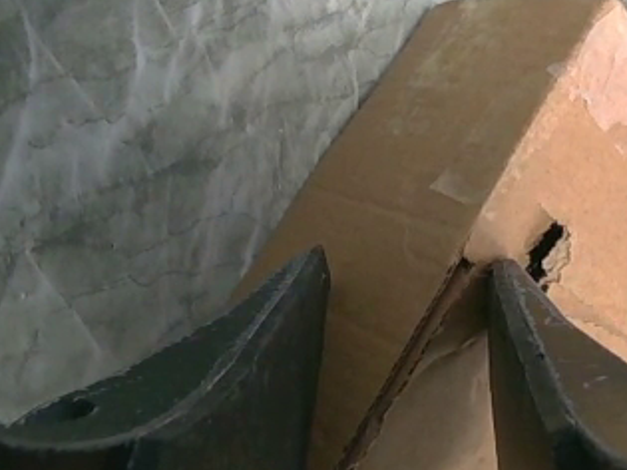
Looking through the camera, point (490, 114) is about 150 millimetres away.
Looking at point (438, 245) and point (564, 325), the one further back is point (438, 245).
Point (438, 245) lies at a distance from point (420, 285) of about 8 millimetres.
